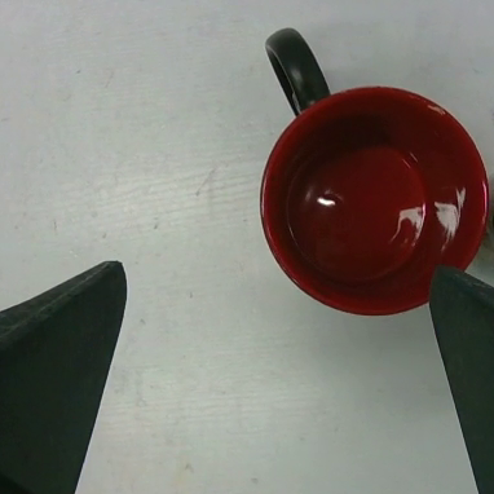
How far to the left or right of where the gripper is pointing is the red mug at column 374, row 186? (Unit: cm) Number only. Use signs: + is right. 5.9
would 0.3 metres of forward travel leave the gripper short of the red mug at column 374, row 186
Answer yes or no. No
